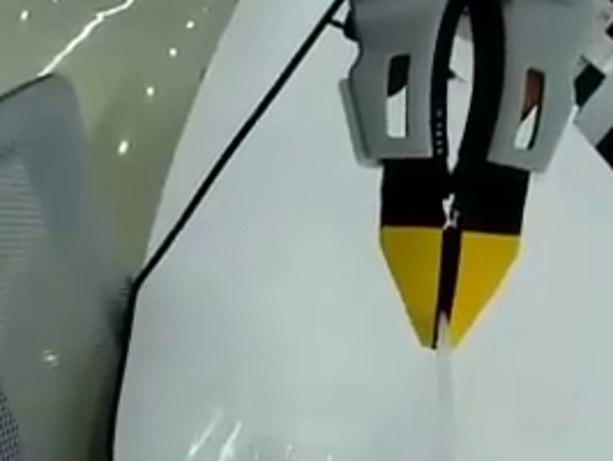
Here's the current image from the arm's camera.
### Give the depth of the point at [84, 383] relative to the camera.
0.274 meters

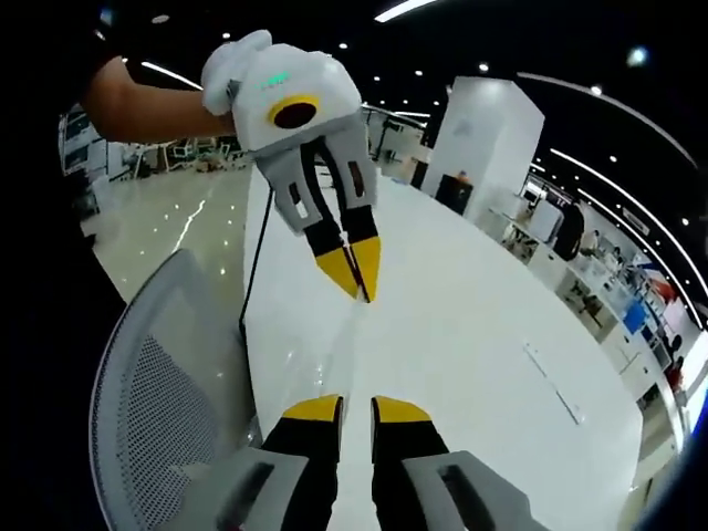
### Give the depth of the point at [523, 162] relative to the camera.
2.136 meters

